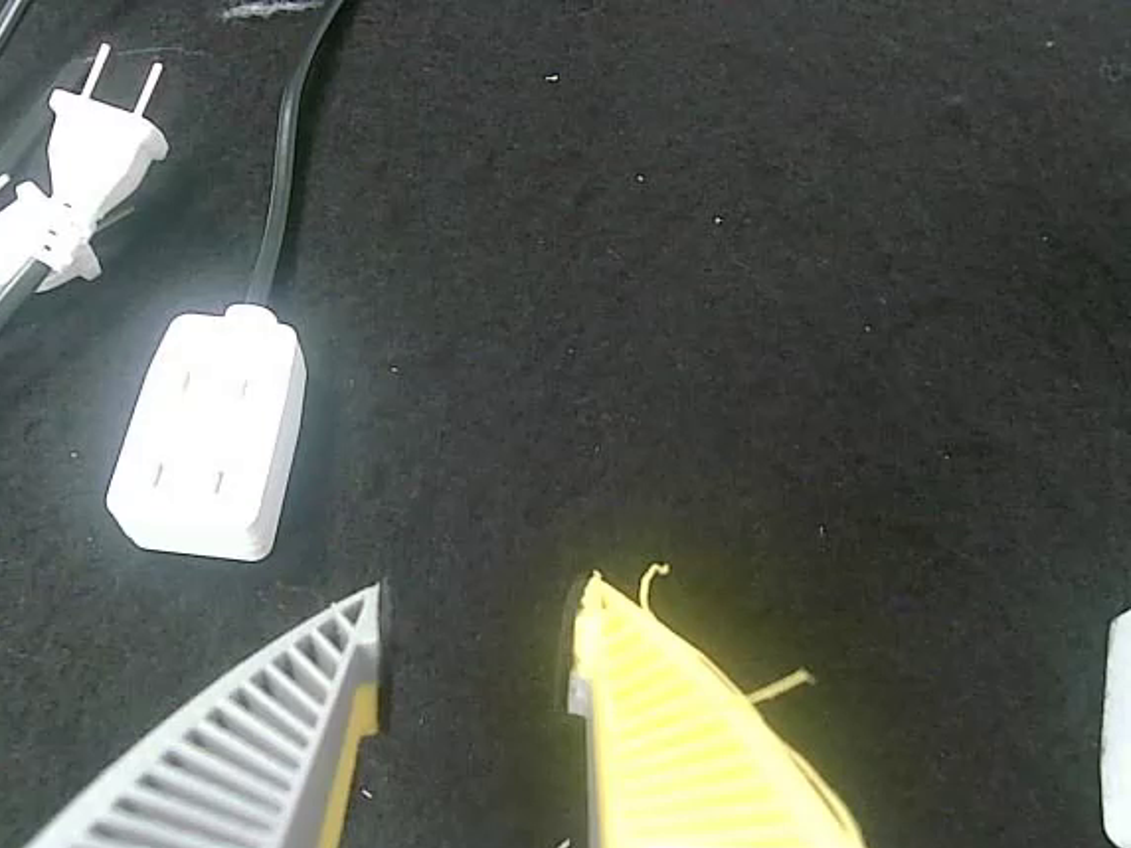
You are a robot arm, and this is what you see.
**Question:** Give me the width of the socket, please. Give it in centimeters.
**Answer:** 3.3 centimeters.

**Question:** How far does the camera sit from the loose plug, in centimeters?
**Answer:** 19.6 centimeters.

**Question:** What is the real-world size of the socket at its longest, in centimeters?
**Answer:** 5.6 centimeters.

